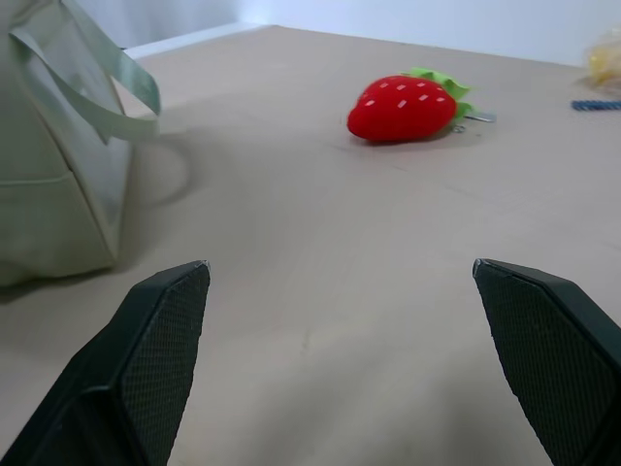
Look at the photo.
Input: distance from camera to the surface at (141, 450)? Measure in centimetres.
Output: Roughly 6.1 centimetres.
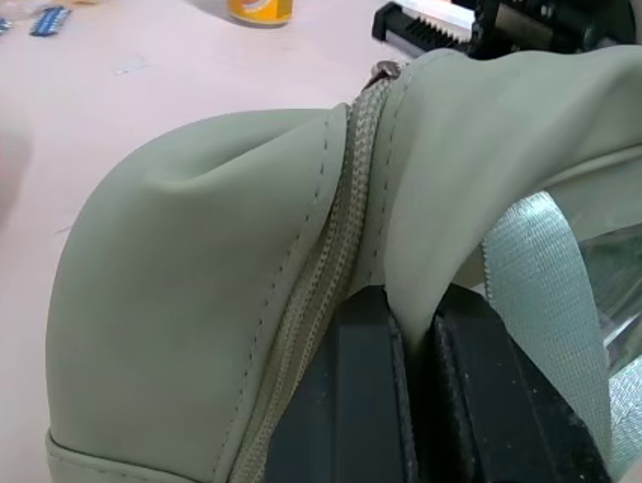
Input: distance from camera to the surface at (555, 21)? Measure in centimetres.
Output: Roughly 17.2 centimetres.
